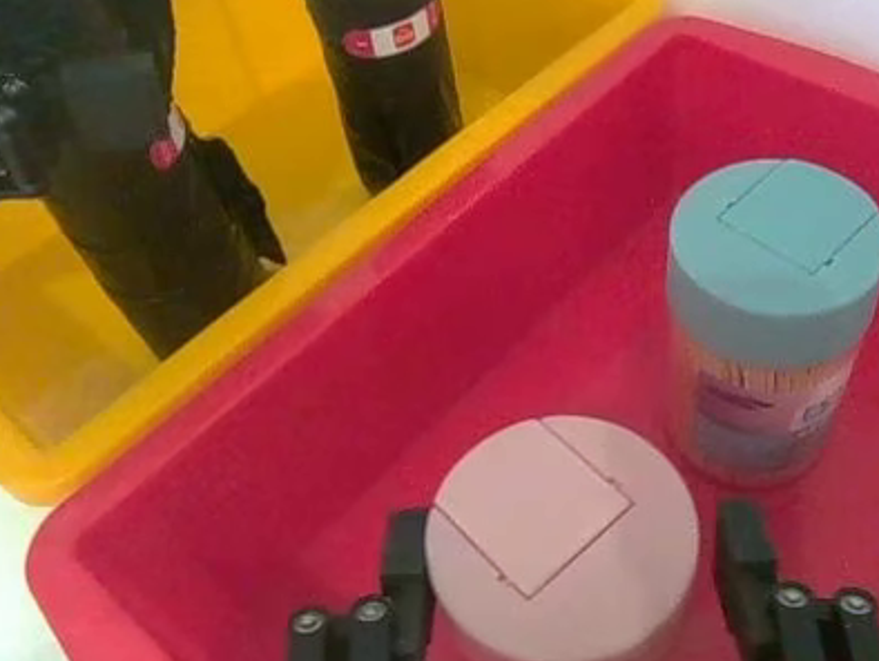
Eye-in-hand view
[request] I'm about to grab the blue-lidded jar. How wide is it?
[reply] Roughly 4.5 cm
[request] How long is the blue-lidded jar from one end to the other?
[reply] Roughly 8.7 cm
[request] Work out how far the blue-lidded jar is from the camera's viewpoint.
[reply] Roughly 19.2 cm
